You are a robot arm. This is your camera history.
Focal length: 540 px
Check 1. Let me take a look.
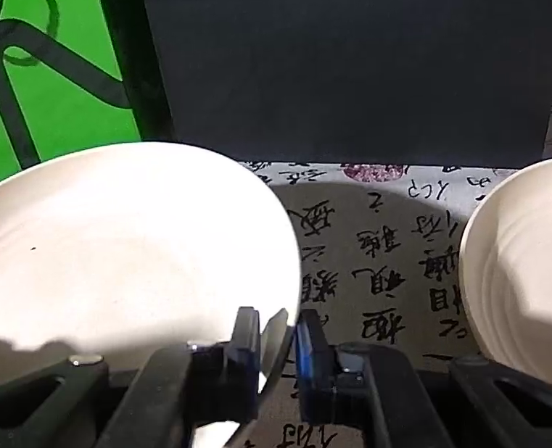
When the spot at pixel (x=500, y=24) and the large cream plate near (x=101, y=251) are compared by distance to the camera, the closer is the large cream plate near (x=101, y=251).
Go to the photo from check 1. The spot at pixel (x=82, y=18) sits 33.3 centimeters from the camera.
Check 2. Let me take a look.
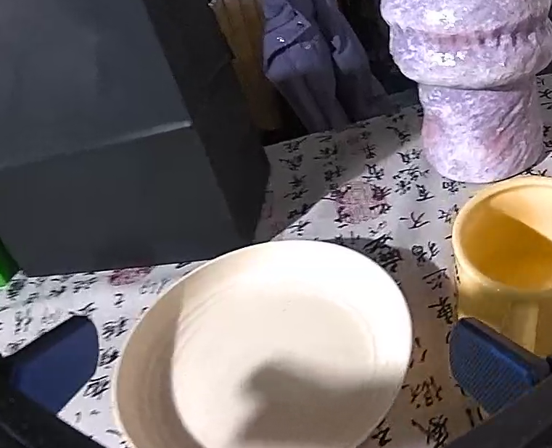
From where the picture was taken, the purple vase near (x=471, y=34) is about 35.5 centimeters away.
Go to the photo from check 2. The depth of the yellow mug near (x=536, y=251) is 33.5 centimeters.
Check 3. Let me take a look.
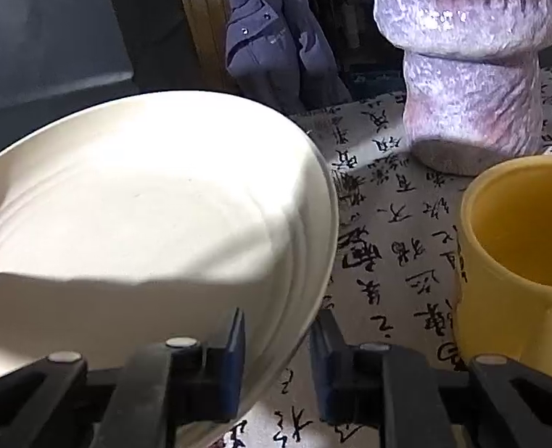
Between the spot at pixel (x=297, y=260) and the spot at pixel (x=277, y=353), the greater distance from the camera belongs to the spot at pixel (x=297, y=260).
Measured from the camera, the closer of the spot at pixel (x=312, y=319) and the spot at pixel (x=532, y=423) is the spot at pixel (x=532, y=423).
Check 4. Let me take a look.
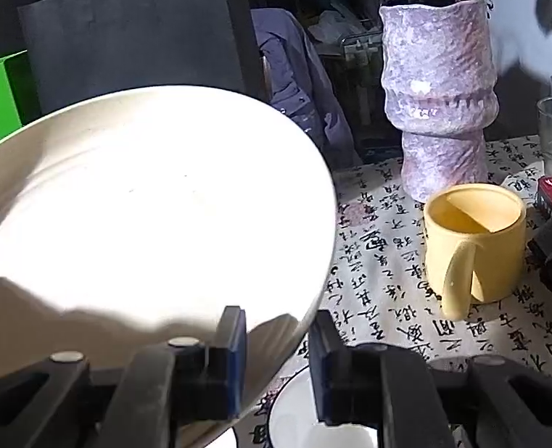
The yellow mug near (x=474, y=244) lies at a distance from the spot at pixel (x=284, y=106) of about 90.8 centimeters.
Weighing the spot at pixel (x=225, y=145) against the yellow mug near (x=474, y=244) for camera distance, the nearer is the spot at pixel (x=225, y=145).
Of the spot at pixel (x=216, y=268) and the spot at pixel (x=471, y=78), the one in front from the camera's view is the spot at pixel (x=216, y=268).
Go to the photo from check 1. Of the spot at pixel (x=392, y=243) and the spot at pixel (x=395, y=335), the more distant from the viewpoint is the spot at pixel (x=392, y=243).
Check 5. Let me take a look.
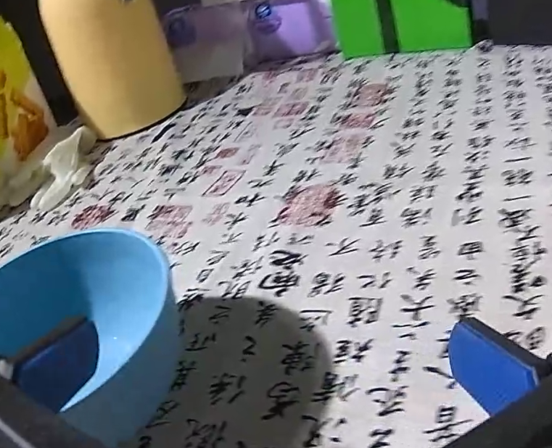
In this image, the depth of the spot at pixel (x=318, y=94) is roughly 62.5 centimeters.
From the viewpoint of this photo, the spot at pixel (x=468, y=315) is 29.0 centimeters away.
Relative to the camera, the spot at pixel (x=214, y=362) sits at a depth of 31.4 centimeters.
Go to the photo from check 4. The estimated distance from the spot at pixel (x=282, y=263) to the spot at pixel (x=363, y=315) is 35.0 centimeters.
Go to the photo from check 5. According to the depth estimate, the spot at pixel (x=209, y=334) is 33.5 centimeters from the camera.
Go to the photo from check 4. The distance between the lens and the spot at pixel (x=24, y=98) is 62.5 centimeters.
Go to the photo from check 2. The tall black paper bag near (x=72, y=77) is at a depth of 38.5 centimeters.
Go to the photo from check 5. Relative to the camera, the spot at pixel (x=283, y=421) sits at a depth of 26.6 centimeters.
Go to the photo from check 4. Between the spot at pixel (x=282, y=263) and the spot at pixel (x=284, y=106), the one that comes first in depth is the spot at pixel (x=282, y=263).
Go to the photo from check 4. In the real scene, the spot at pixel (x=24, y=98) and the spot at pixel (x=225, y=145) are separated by 51.8 centimeters, point to point.
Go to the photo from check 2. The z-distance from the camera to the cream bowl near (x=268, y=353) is 38.2 centimeters.
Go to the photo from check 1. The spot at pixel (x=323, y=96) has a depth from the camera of 34.6 centimeters.
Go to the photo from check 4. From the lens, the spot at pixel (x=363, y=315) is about 51.2 centimeters away.
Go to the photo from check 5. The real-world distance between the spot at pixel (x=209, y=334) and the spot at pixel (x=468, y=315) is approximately 15.9 centimeters.
